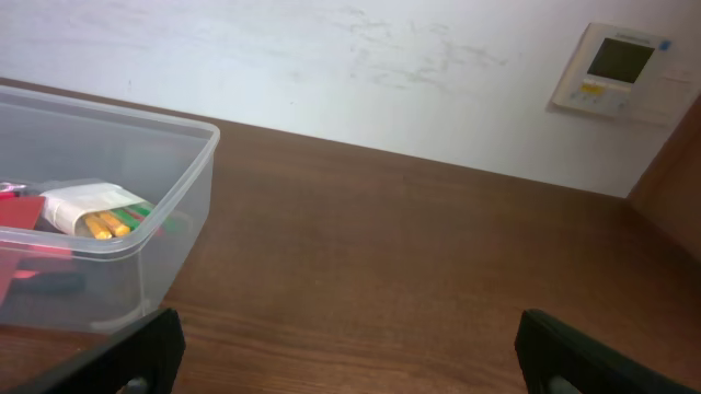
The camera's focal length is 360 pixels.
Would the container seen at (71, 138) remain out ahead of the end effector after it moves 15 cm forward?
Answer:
yes
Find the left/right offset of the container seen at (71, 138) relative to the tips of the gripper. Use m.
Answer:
Around 0.273 m left.
